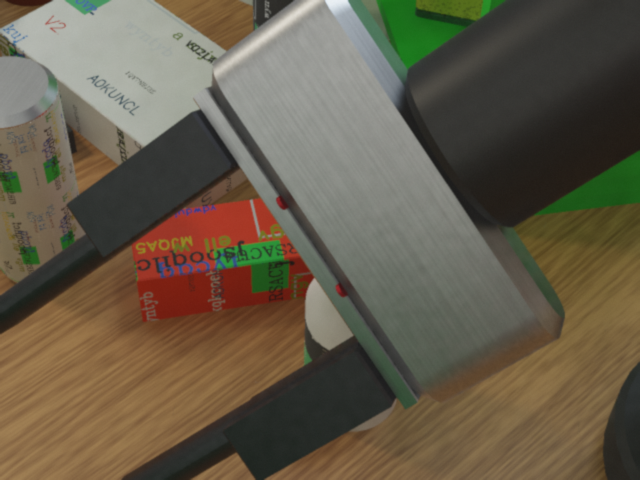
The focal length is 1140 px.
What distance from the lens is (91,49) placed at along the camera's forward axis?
0.735 metres

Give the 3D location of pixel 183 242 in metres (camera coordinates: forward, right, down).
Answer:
(0.632, -0.076, 0.001)

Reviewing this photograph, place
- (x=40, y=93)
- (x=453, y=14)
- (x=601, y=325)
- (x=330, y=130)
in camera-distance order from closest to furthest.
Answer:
(x=330, y=130)
(x=40, y=93)
(x=601, y=325)
(x=453, y=14)

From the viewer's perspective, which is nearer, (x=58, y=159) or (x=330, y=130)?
(x=330, y=130)

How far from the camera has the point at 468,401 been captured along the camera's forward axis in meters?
0.615

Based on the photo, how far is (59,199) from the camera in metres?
0.611

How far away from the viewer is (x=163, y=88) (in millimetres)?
713

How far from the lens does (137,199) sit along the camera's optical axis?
372 mm

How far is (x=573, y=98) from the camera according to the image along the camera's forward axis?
31.5 centimetres

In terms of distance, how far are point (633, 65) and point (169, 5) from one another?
0.569 meters

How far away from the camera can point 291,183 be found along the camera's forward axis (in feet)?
1.178

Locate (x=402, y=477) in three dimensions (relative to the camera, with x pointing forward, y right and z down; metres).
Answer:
(0.584, 0.042, 0.122)

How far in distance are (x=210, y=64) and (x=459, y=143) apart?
426mm

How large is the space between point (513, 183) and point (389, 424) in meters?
0.299

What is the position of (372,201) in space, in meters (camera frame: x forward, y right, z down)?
(0.353, 0.016, -0.012)

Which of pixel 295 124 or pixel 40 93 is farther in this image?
pixel 40 93

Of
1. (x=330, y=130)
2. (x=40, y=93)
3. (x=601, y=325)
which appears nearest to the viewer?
(x=330, y=130)

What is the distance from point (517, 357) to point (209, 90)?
0.129 meters

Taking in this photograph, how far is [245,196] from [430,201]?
1.210ft

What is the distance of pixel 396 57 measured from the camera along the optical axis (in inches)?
14.18

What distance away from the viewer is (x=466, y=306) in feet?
1.159

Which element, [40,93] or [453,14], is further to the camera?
[453,14]

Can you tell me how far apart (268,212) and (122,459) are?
0.160m
